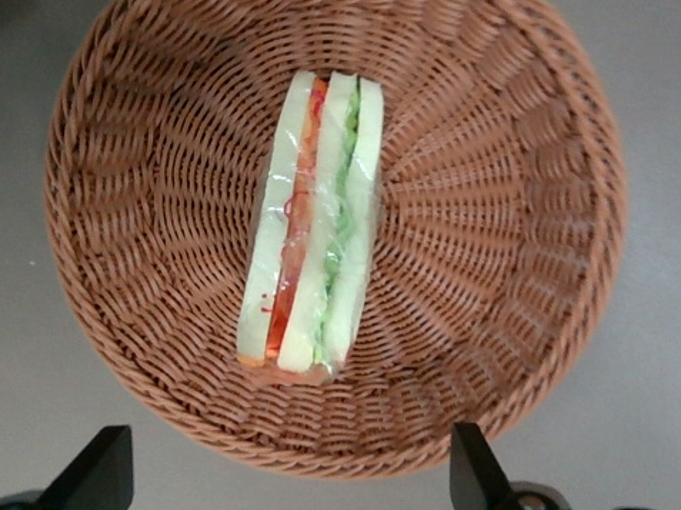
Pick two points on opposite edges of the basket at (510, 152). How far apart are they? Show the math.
Physical size: about 29.5 cm
Opposite edges: (74, 312), (592, 71)
Size in pixels = sqrt((592 - 74)^2 + (312 - 71)^2) = 571 px
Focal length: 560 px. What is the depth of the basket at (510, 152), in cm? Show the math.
Distance from the camera = focal length * physical size / size in pixels = 560 * 29.5 / 571 = 28.9 cm
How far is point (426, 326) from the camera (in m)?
0.333
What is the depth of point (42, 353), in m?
0.366
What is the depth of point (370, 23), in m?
0.302
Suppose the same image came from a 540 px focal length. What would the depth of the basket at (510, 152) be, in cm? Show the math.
Distance from the camera = focal length * physical size / size in pixels = 540 * 29.5 / 571 = 27.9 cm
